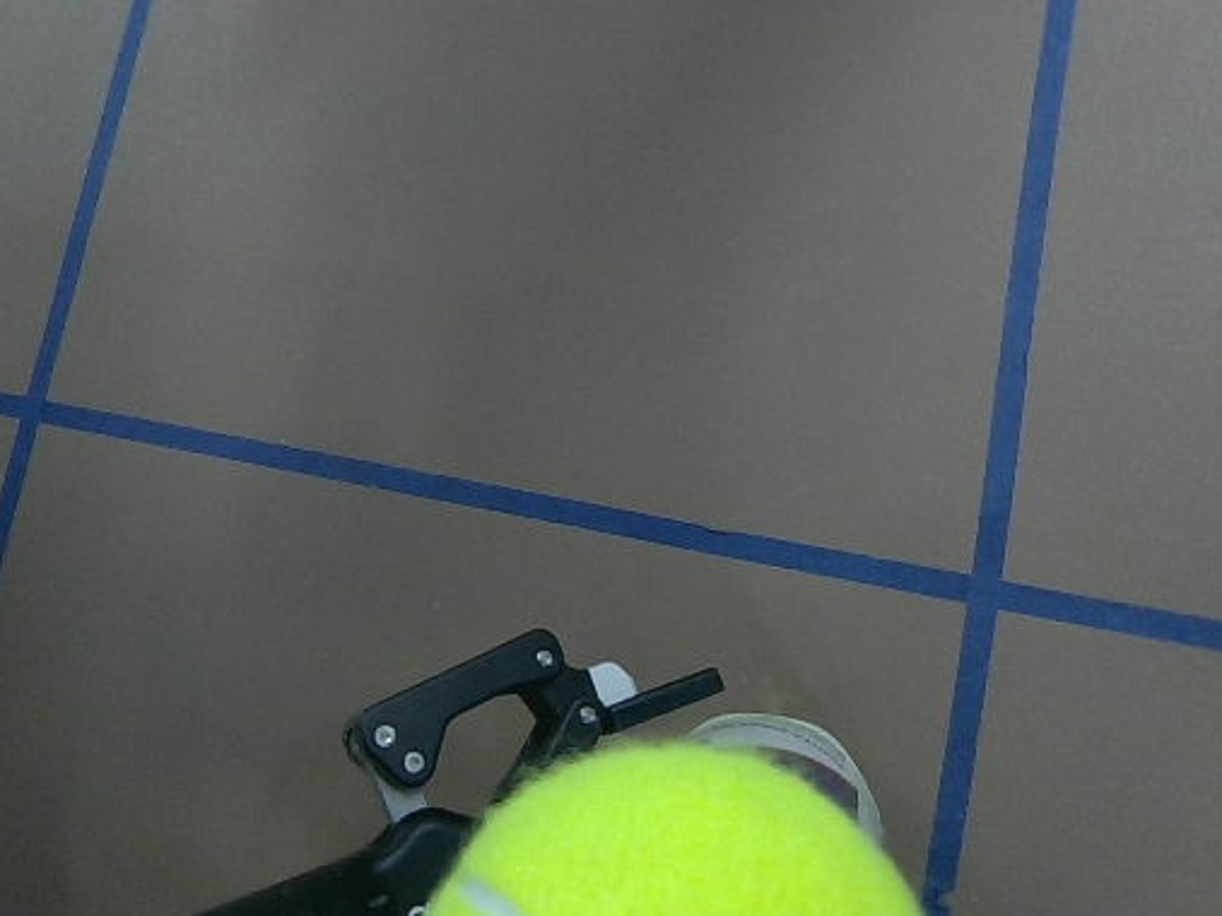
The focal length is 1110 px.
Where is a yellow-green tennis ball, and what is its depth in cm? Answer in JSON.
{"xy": [647, 871], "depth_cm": 13.9}
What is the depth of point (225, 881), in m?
0.432
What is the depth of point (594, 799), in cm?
15.2
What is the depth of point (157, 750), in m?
0.448
